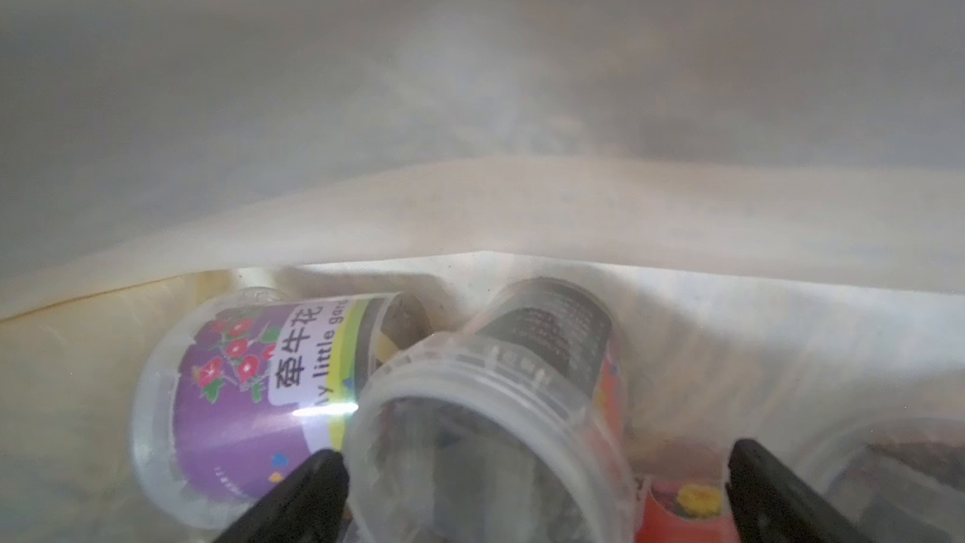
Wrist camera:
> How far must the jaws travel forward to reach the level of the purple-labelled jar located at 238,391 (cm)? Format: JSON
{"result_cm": 4.0}
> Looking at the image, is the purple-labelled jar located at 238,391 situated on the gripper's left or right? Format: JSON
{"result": "left"}
